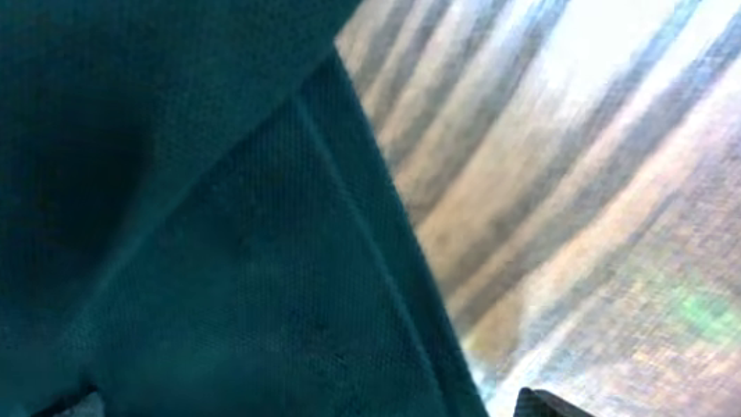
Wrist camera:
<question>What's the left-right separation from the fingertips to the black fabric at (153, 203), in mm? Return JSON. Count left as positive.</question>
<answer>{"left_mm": 27}</answer>
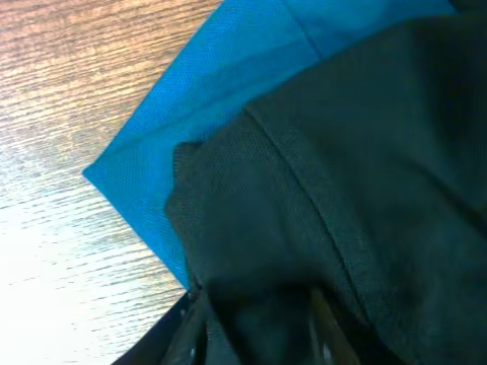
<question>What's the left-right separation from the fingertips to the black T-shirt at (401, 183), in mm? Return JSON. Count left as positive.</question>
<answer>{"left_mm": -47}</answer>
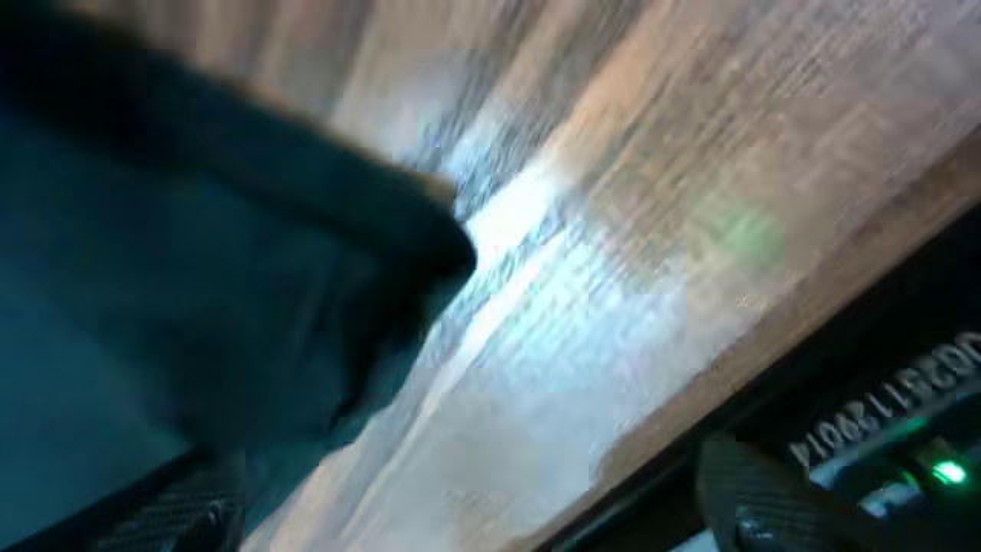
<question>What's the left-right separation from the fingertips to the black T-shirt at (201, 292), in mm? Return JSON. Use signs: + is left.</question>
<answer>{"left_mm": 45}</answer>
